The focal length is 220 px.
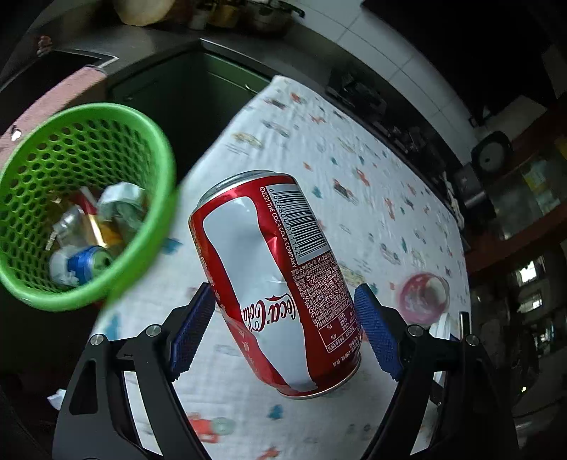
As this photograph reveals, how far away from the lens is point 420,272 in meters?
0.369

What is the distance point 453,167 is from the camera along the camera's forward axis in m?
0.933

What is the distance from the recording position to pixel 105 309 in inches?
5.12

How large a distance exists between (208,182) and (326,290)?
7.75 inches

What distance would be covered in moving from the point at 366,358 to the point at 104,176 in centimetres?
49.4

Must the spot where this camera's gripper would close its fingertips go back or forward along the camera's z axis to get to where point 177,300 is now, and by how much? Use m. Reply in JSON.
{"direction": "forward", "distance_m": 0.038}

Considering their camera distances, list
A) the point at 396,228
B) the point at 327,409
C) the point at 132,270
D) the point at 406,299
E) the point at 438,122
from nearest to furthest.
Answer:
the point at 132,270, the point at 327,409, the point at 406,299, the point at 396,228, the point at 438,122

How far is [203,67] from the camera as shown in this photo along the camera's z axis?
524mm

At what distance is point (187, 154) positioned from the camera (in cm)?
83.2

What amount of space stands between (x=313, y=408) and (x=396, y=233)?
32.7 centimetres

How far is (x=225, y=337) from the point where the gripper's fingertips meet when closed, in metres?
0.094

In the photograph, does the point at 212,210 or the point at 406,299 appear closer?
the point at 212,210

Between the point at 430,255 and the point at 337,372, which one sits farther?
the point at 430,255

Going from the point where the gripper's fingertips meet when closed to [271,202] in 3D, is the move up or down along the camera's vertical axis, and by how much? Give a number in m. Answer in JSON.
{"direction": "up", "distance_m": 0.046}

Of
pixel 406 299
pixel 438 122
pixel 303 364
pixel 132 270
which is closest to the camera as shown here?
pixel 303 364

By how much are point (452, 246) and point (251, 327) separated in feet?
2.292

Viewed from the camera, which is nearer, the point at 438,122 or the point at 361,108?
the point at 361,108

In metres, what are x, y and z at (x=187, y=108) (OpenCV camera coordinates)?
(-0.359, -0.443, 0.656)

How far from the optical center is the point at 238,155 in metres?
0.275

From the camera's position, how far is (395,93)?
34.34 inches

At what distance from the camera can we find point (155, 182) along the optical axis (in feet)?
0.698

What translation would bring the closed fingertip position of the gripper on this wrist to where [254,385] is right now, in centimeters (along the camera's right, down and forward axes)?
(-2.9, 11.1, 3.3)

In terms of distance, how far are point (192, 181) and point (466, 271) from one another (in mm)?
805

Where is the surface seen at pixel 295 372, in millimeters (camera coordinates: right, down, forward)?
(4, 62, 81)

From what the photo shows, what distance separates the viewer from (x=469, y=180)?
2.571ft

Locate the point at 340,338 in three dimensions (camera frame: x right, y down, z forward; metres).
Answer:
(0.025, 0.049, 0.087)

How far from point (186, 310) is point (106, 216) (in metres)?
0.278
